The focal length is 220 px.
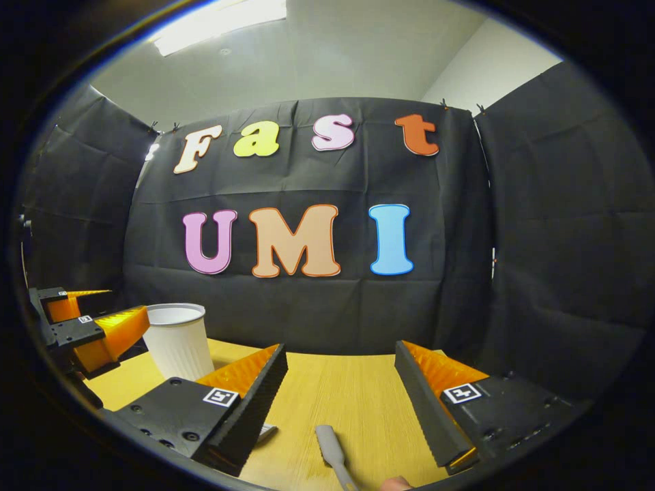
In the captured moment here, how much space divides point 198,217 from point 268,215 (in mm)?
314

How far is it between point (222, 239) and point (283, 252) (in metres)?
0.25

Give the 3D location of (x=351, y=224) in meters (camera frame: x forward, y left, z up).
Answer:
(0.737, -0.079, 0.083)

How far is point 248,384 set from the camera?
8.8 cm

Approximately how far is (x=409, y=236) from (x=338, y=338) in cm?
48.1

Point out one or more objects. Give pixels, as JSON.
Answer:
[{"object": "broom handle", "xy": [333, 447]}]

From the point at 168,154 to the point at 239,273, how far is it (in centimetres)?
80.3

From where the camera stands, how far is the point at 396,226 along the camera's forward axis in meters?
0.72

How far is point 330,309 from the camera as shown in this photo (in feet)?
2.37

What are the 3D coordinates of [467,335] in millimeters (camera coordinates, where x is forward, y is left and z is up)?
(694, -571, -422)

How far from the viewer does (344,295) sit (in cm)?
72.2

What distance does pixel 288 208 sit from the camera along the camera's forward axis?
75.0 centimetres

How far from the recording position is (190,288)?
0.76 metres

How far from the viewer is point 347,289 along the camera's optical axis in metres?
0.72

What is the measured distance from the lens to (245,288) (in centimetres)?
74.2
